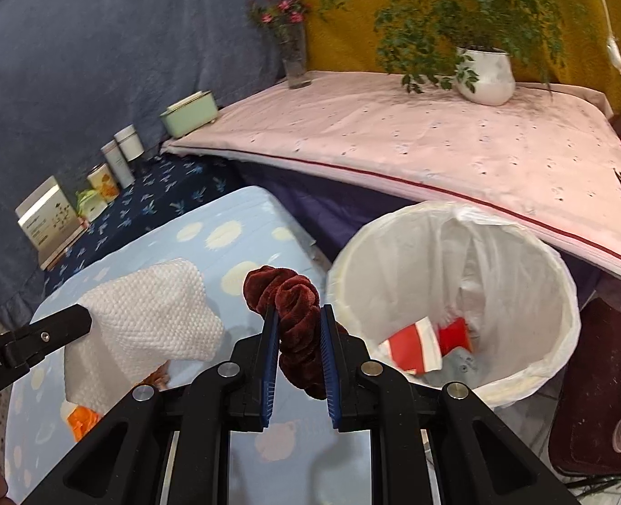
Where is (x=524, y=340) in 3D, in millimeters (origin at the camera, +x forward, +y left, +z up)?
(256, -261, -107)

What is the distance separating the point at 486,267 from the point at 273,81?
1.232 meters

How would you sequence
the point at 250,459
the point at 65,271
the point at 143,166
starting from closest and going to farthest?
the point at 250,459 < the point at 65,271 < the point at 143,166

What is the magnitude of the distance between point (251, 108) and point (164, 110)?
359mm

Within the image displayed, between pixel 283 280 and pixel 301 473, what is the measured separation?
0.163 meters

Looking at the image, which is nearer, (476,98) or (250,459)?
(250,459)

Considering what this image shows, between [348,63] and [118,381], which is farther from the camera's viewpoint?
[348,63]

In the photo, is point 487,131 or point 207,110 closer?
point 487,131

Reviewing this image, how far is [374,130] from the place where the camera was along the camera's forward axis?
0.499m

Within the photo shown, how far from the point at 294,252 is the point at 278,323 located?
0.820 feet

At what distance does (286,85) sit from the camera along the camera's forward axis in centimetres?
108.8

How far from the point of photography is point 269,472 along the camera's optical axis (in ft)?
0.575

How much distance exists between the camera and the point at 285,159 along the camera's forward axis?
511mm

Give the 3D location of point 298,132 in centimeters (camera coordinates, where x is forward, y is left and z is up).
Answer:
(55.6, 2.4, 25.2)

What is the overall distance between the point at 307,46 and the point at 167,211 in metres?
0.923

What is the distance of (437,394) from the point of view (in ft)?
0.240

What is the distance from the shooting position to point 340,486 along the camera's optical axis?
0.517 ft

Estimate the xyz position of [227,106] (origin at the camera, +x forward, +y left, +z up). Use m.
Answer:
(1.003, 0.335, 0.593)

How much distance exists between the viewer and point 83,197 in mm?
739

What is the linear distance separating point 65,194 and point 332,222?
98.5 cm

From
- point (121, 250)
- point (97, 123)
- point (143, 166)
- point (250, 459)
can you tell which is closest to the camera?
point (250, 459)

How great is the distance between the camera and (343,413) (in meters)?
0.067

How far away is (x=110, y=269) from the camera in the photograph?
44.1cm
